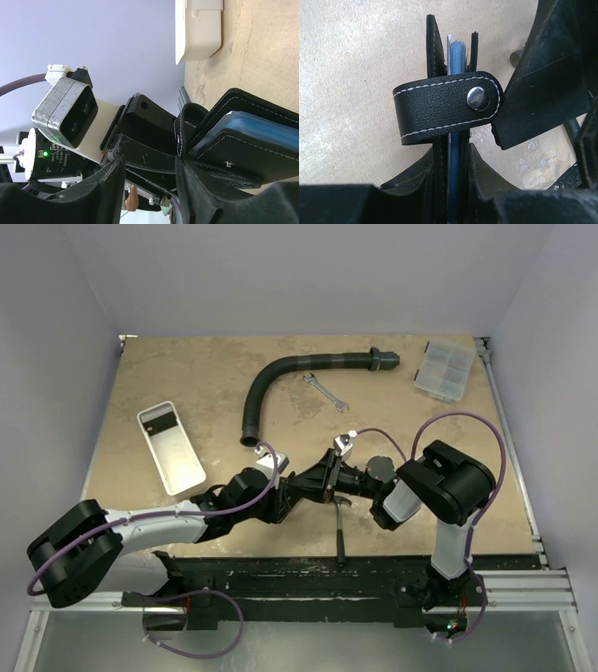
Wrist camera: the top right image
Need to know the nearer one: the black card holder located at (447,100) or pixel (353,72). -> The black card holder located at (447,100)
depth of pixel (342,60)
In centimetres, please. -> 15.4 cm
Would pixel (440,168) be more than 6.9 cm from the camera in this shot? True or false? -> True
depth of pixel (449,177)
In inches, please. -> 3.8 in
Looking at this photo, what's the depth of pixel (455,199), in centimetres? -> 9.6 cm
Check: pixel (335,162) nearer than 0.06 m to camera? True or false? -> False
